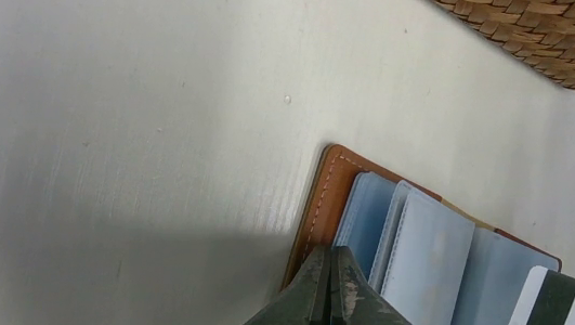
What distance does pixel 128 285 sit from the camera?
0.119 meters

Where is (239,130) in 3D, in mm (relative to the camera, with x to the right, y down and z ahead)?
(-13, -9, 136)

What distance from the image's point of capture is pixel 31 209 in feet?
0.352

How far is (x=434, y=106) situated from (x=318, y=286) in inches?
4.21

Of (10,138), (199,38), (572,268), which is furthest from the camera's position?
(572,268)

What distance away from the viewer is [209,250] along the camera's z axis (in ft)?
0.428

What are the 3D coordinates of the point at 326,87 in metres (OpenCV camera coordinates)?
(0.013, -0.024, 0.152)

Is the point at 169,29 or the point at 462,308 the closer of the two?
the point at 169,29

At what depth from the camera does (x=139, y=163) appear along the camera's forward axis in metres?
0.120

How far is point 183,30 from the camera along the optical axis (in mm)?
126

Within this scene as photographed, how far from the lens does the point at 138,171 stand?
4.72 inches

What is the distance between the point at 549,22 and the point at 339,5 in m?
0.082

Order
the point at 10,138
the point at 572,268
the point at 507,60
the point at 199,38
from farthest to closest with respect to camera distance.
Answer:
the point at 572,268
the point at 507,60
the point at 199,38
the point at 10,138

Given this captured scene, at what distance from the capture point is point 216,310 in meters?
0.132

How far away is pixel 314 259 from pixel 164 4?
76 millimetres

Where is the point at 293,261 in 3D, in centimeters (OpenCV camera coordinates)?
(0.2, 3.1, 14.6)

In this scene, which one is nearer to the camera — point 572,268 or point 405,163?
point 405,163

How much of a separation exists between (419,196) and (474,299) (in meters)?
0.055

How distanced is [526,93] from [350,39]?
0.386ft

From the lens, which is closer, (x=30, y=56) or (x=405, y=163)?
(x=30, y=56)

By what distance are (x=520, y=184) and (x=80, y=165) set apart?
0.197 metres

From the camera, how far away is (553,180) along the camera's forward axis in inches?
9.53

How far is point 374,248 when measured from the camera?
15.6 cm
